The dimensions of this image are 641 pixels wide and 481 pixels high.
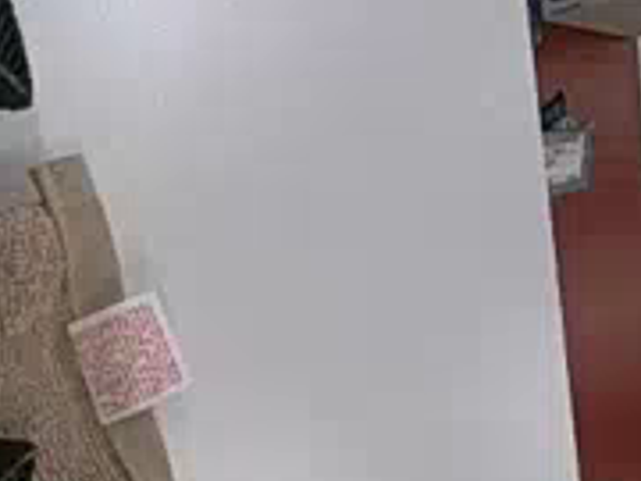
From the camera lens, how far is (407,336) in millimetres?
311

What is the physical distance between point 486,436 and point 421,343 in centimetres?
6.3

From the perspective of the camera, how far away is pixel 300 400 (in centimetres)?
26.9

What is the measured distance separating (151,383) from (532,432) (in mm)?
219

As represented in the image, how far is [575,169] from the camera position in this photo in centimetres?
191.9

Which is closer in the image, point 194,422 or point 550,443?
point 194,422

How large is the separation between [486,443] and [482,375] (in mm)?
31

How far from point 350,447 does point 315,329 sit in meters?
0.05

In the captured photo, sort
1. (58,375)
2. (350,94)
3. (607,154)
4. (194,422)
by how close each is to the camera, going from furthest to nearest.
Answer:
(607,154) > (350,94) > (194,422) > (58,375)

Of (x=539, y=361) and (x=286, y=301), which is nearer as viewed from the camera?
(x=286, y=301)

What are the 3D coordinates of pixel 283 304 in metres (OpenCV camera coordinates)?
(-0.013, 0.022, 0.265)

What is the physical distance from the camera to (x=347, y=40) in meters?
0.30

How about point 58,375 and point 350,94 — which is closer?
point 58,375

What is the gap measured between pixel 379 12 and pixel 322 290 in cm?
11.6

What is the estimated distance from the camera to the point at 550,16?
2.14 meters

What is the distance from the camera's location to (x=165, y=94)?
23.8 cm

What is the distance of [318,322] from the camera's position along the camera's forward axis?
0.907 ft

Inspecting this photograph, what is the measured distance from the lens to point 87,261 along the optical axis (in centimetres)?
21.2

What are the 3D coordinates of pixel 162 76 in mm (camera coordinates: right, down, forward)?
(-48, -50, 237)

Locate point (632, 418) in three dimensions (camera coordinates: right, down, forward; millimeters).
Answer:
(1003, 575, 2447)

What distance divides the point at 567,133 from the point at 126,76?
179.5 centimetres

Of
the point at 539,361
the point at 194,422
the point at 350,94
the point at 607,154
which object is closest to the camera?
the point at 194,422

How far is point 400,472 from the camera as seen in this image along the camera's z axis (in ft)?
0.99
